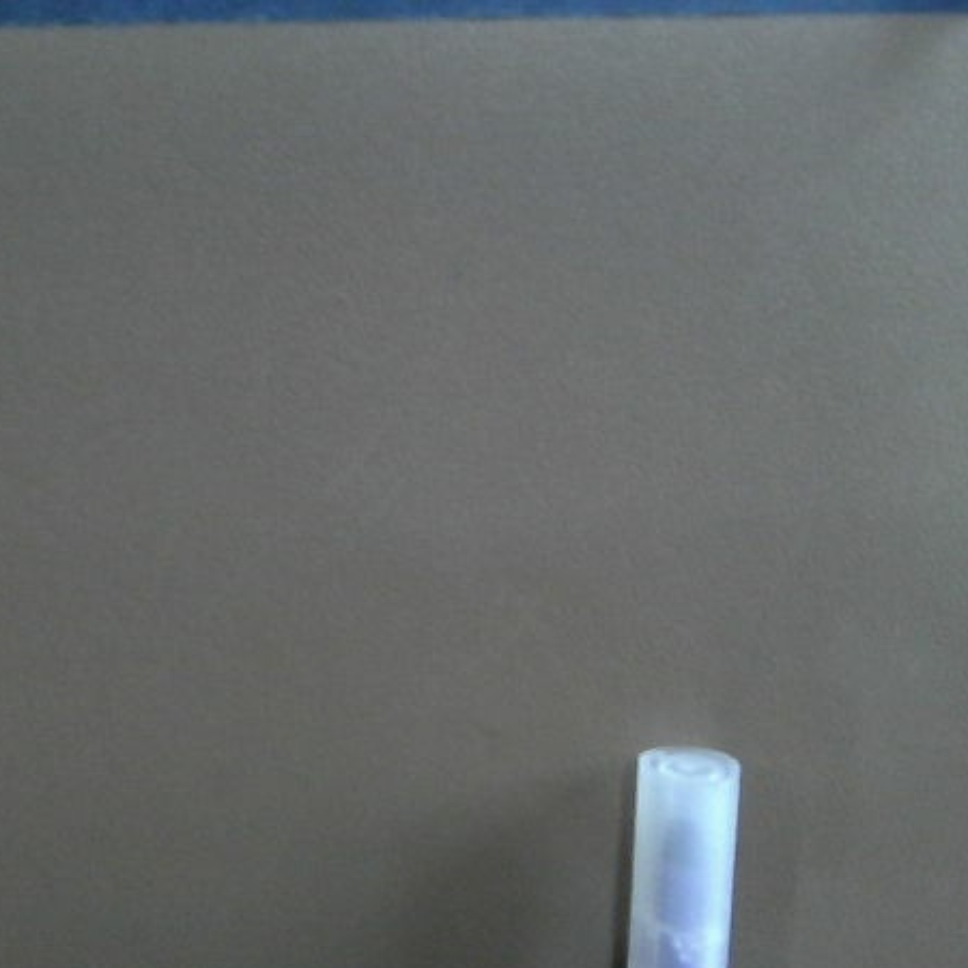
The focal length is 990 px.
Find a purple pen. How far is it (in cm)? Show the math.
Location: (689, 786)
Opposite edges: (633, 888), (732, 893)
Apparent size = sqrt((732 - 633)^2 + (893 - 888)^2) = 99 px
Actual size: about 1.5 cm
Distance from the camera = focal length * actual size / apparent size = 990 * 1.5 / 99 = 15.0 cm
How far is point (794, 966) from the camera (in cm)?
16.7
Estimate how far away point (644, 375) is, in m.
0.15
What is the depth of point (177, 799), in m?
0.16
